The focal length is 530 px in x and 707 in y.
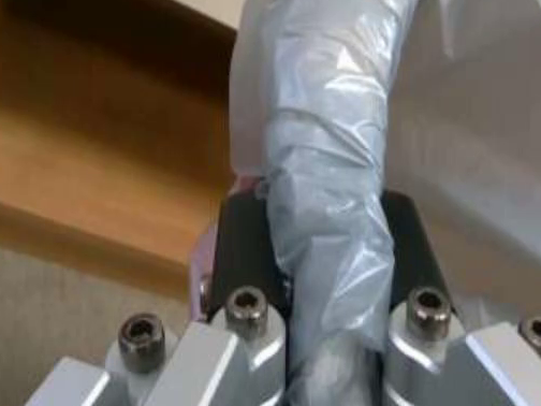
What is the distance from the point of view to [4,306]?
46.8cm

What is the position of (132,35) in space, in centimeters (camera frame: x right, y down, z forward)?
(-16.5, -15.0, 62.8)

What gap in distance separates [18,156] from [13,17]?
0.485 ft

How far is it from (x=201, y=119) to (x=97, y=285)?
190mm

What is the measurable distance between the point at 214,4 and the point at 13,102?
0.264 meters

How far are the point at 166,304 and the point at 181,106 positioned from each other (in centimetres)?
17.5

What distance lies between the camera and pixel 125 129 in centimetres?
54.9

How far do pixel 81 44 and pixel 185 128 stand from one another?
134mm

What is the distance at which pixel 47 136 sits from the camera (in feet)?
1.628

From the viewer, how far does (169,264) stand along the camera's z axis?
1.652 ft

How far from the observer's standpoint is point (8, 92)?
1.632 ft

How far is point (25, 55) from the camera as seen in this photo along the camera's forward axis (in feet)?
1.742

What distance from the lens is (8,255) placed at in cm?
49.0

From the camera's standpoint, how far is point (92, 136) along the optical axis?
1.715 feet

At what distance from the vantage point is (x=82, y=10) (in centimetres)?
60.6

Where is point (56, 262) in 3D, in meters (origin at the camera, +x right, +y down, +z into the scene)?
(-0.202, 0.042, 0.498)

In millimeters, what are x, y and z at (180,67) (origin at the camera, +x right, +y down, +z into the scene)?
(-109, -125, 642)
